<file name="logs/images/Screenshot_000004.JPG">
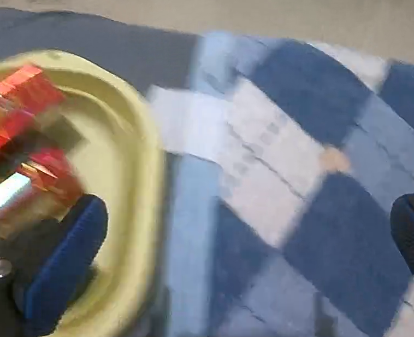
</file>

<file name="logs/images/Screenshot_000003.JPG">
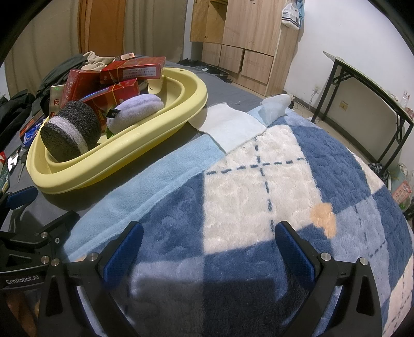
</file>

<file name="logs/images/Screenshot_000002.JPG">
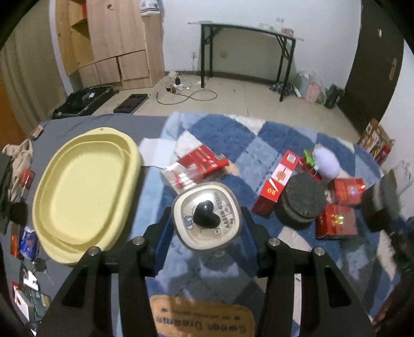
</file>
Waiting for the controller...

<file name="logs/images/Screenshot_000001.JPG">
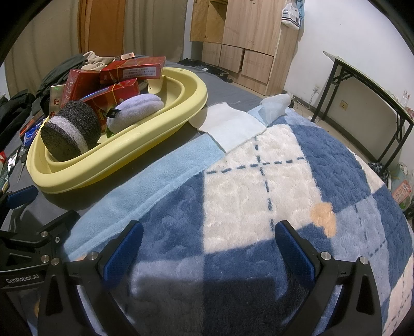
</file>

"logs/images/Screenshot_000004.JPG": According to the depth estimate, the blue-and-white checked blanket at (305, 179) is 0.272 m from the camera.
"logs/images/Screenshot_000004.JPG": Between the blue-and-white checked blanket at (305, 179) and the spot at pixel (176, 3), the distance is 0.999 m.
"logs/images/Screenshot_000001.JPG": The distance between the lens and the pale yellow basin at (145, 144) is 0.133 m.
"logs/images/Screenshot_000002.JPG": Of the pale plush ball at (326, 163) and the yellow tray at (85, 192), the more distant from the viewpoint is the yellow tray.
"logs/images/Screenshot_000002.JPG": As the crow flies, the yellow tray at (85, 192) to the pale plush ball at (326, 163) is 0.440 m.
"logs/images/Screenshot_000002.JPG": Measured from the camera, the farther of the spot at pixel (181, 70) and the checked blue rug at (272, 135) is the spot at pixel (181, 70).
